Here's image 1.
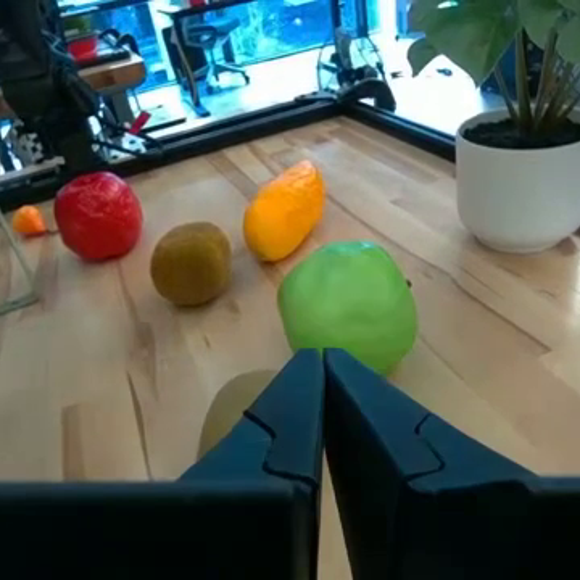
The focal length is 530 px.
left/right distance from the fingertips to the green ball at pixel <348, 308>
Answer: 2.4 cm to the right
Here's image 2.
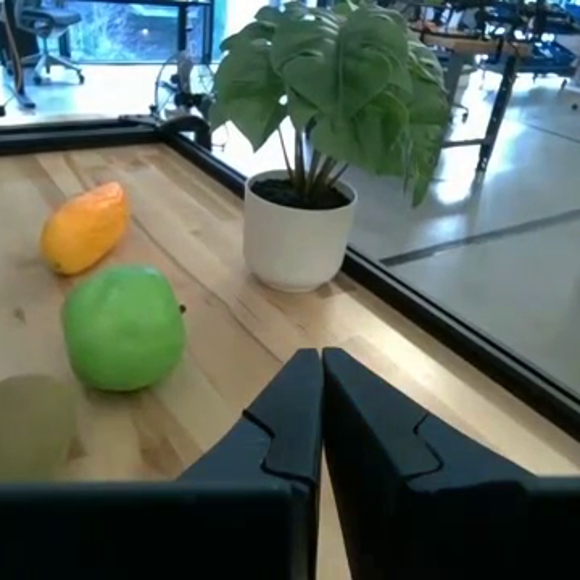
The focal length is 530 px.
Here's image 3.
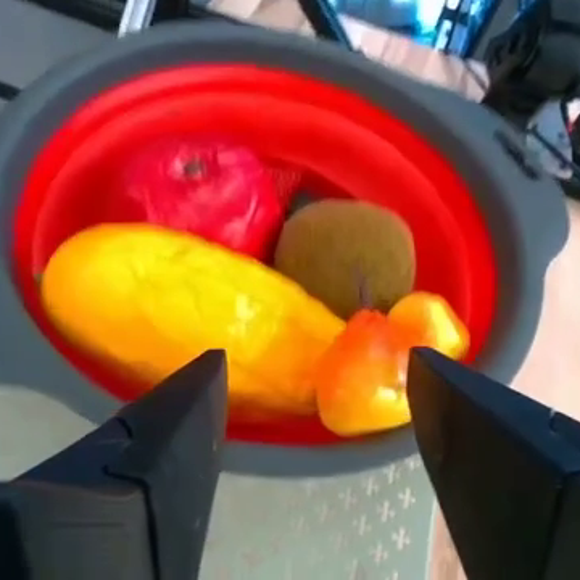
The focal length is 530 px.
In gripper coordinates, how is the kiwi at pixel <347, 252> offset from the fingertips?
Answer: 1.4 cm to the right, 0.1 cm up and 8.7 cm forward
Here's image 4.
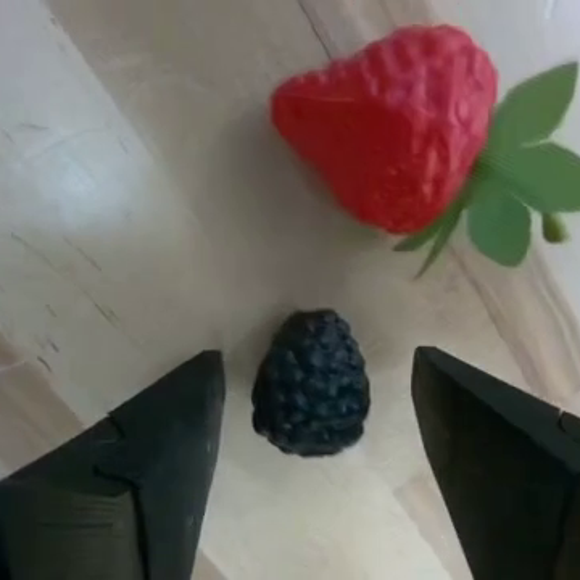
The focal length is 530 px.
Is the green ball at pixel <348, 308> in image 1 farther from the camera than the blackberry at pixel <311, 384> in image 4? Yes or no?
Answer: yes
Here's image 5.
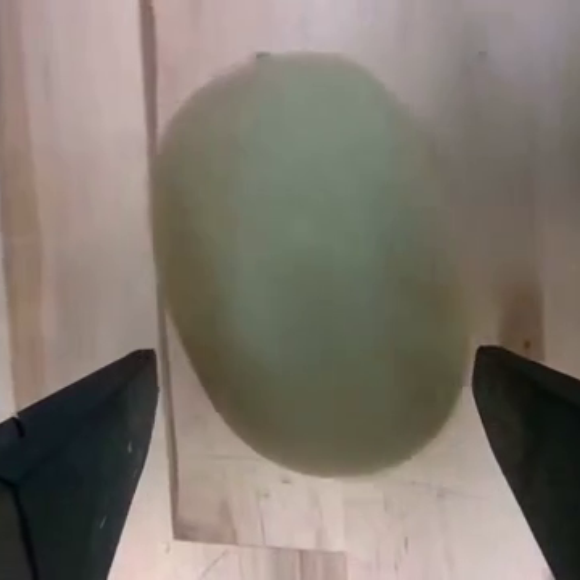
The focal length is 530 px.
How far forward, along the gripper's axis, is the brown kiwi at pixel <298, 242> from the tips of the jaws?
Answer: approx. 1.7 cm
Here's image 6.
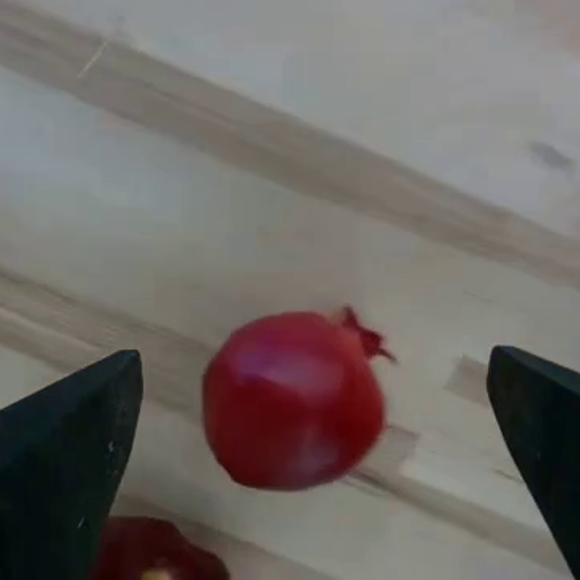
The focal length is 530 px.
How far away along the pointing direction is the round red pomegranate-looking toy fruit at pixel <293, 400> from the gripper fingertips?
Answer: approx. 0.6 cm
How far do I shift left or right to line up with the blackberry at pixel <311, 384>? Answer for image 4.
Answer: 0.4 cm to the left
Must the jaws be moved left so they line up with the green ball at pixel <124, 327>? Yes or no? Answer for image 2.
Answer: yes
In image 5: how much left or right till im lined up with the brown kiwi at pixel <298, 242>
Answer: 0.6 cm to the left
